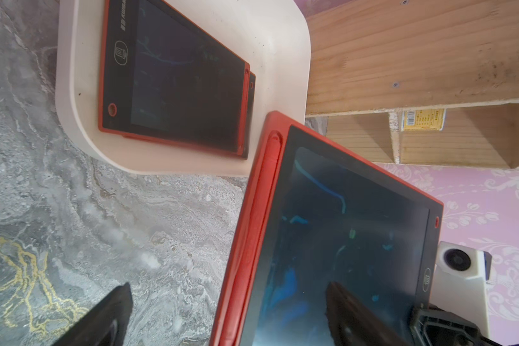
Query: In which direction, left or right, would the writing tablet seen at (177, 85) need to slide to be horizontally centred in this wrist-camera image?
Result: Right.
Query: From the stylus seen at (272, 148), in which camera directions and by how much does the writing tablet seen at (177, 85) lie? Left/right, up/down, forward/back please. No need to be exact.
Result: Left by 9cm, then up by 9cm, then forward by 14cm.
